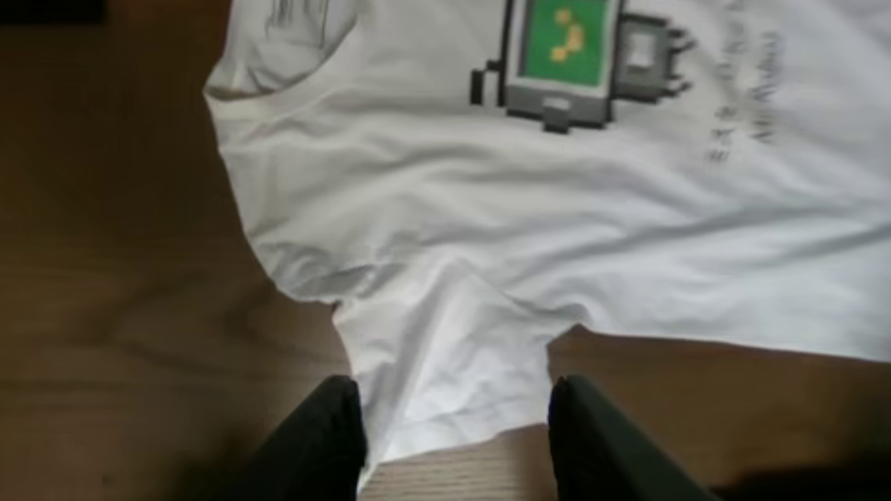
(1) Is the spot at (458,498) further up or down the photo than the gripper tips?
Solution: down
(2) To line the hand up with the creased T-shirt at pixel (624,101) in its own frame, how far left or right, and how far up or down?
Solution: 11.3 centimetres to the right, 4.6 centimetres down
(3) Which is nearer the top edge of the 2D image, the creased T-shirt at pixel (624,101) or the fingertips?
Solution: the creased T-shirt at pixel (624,101)
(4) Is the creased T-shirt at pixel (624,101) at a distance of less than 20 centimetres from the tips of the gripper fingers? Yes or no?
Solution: no
